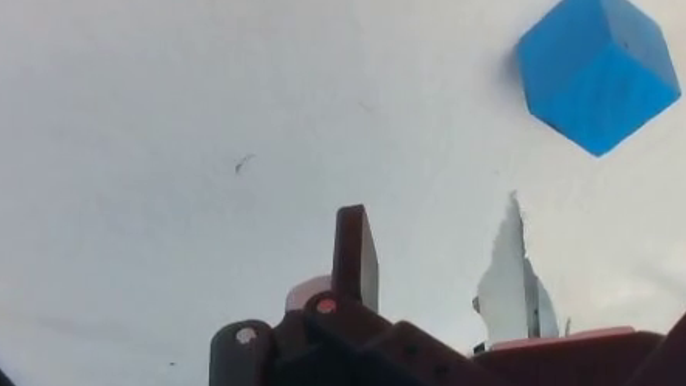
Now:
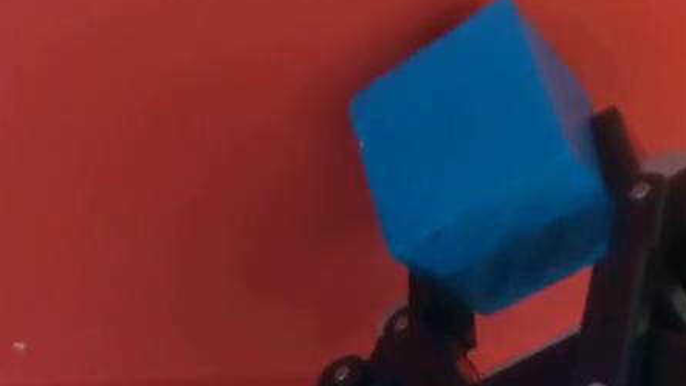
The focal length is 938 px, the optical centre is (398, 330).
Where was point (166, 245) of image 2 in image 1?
out of view
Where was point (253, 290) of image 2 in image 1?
out of view
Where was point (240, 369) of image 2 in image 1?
out of view
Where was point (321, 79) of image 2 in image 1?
out of view
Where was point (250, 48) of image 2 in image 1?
out of view
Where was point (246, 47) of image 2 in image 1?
out of view
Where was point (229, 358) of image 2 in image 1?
out of view
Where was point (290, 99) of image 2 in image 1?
out of view
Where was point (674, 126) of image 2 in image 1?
out of view
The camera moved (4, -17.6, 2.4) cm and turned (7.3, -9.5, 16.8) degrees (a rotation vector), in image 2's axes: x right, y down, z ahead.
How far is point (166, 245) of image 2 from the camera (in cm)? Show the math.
Match in image 1: out of view, so can't triangulate
Estimated depth ≈ 30.0 cm
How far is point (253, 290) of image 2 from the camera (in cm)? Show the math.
Match in image 1: out of view, so can't triangulate
Estimated depth ≈ 31.9 cm
